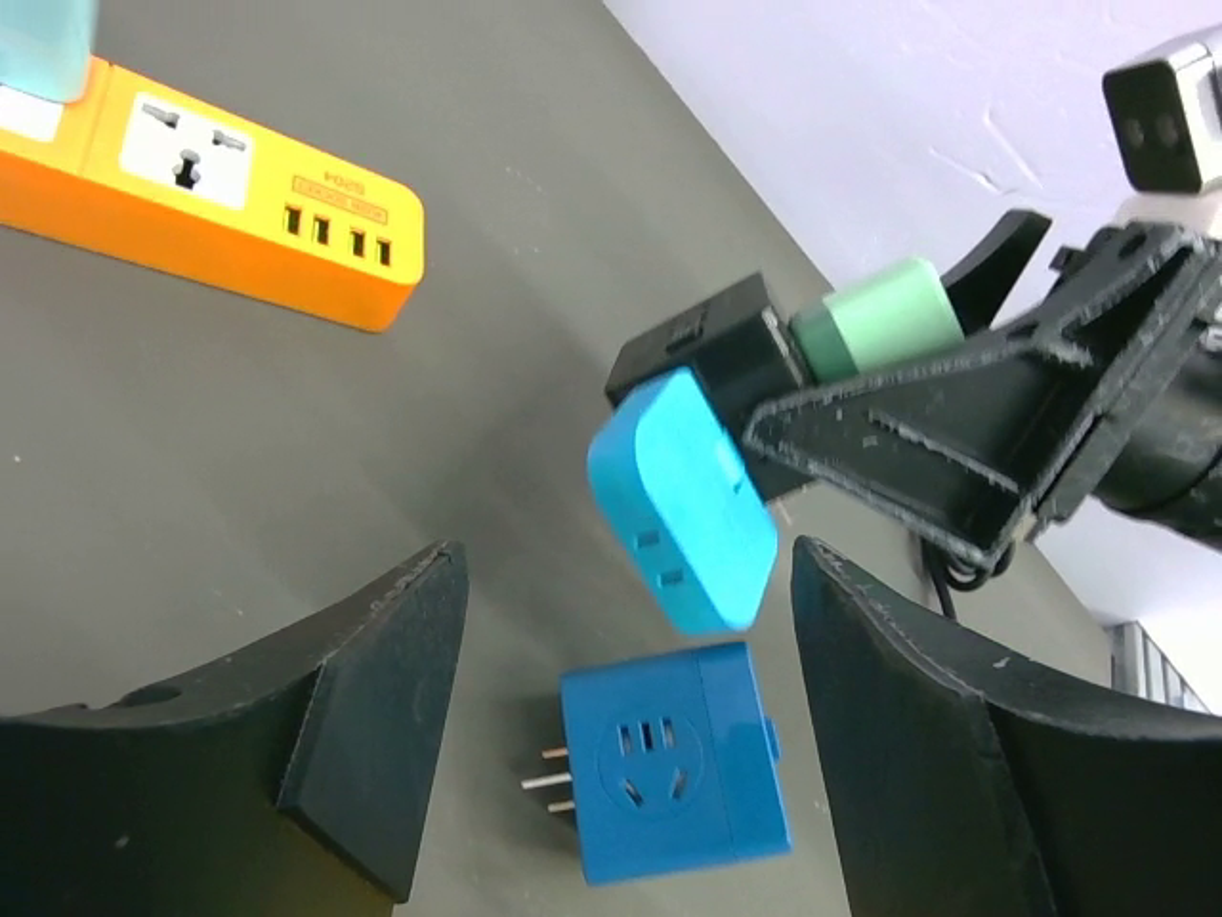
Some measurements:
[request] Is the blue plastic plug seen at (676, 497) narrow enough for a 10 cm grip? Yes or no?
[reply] yes
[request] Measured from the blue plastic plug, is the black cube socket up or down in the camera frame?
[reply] up
